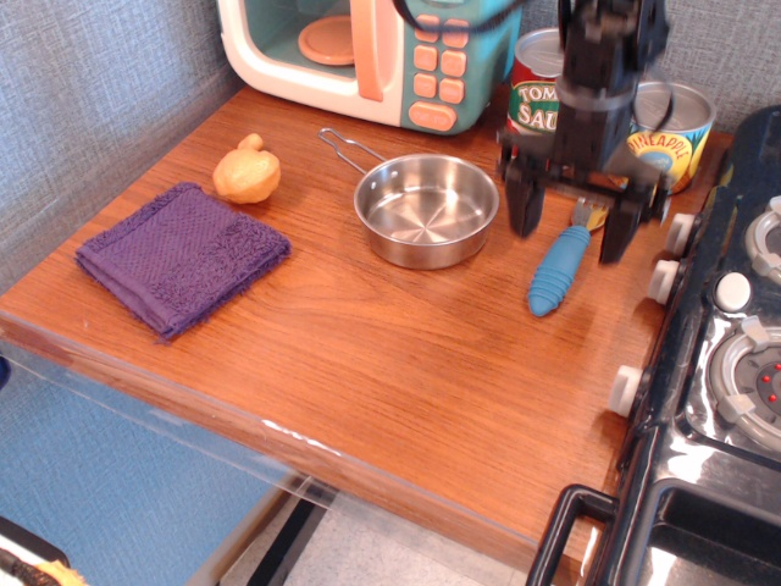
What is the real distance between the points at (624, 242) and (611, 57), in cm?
10.9
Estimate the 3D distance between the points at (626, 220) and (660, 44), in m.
0.093
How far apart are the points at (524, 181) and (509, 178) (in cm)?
0.9
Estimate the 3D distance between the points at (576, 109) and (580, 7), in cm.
5.0
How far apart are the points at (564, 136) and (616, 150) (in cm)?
3.7
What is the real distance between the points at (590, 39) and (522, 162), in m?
0.091
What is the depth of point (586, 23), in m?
0.358
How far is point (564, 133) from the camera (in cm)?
40.1
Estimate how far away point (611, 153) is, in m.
0.413
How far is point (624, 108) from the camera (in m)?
0.400
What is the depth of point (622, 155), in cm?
41.4
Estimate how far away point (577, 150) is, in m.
0.403
